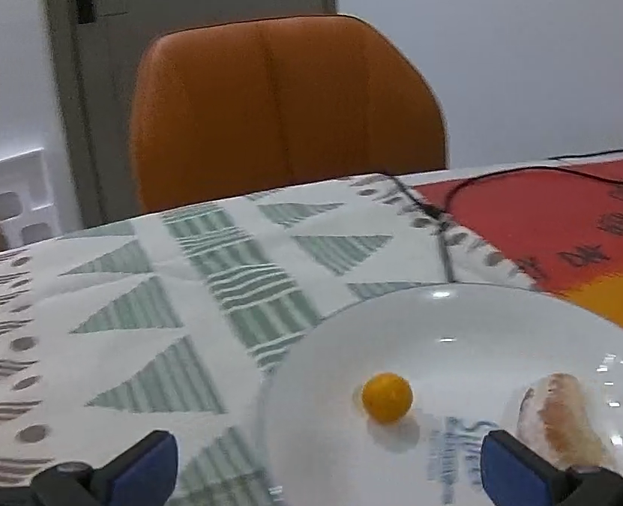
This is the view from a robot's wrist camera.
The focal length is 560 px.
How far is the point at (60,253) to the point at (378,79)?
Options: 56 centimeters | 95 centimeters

56 centimeters

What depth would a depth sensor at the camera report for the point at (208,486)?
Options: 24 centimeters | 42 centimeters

24 centimeters

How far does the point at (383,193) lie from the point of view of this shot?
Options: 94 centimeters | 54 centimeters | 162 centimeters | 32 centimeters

54 centimeters

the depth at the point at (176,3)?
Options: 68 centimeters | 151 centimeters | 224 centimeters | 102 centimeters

151 centimeters

